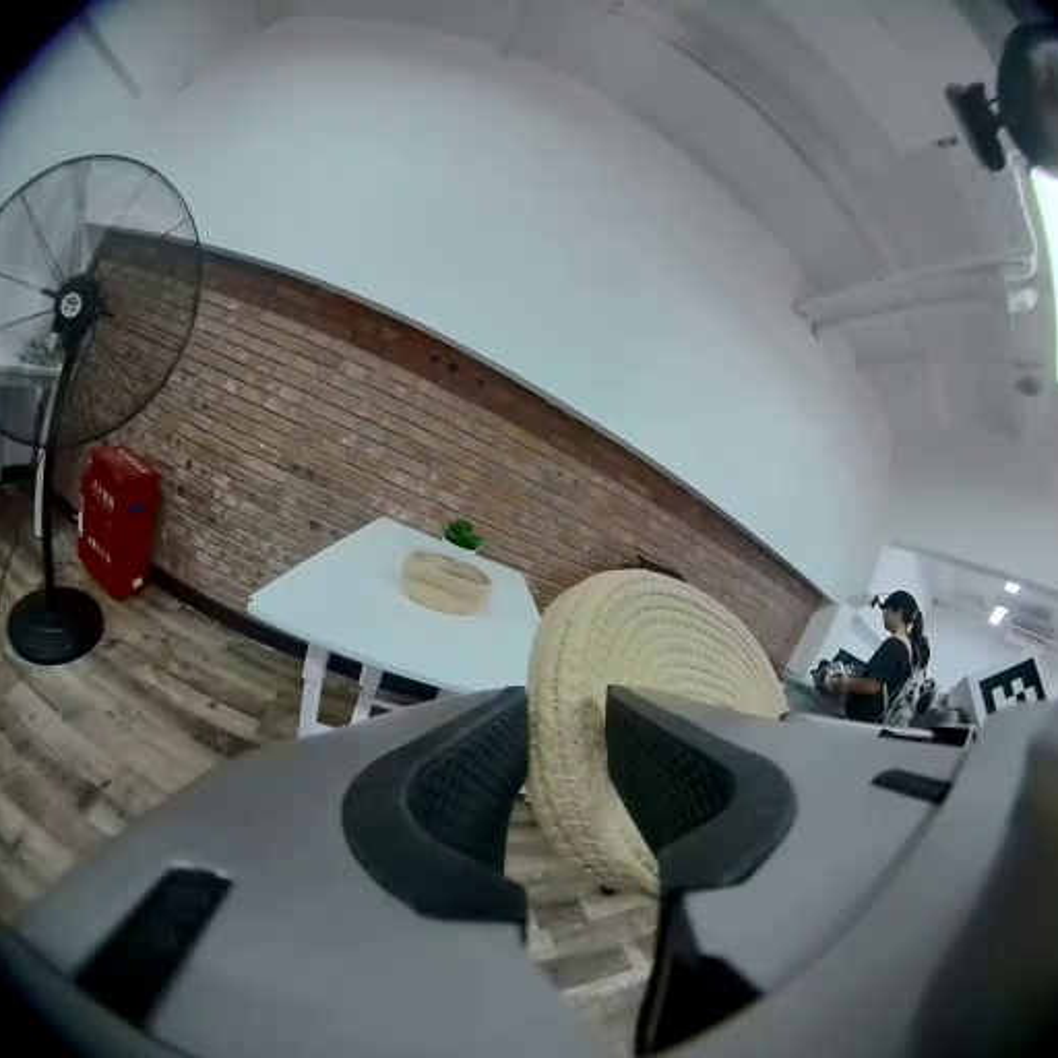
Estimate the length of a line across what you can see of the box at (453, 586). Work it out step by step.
Physical size ≈ 19.5 cm
Endpoints: (403, 572), (486, 596)
Size in the image = √((486 - 403)² + (596 - 572)²) = 86 px
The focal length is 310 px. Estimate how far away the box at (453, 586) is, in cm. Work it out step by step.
Distance from the camera = focal length · physical size / size in the image = 310 · 19.5 / 86 = 70.3 cm
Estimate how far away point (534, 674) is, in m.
0.113
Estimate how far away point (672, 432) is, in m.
1.263
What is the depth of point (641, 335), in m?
1.126
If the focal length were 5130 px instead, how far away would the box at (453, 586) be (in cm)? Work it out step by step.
Distance from the camera = focal length · physical size / size in the image = 5130 · 19.5 / 86 = 1163.2 cm
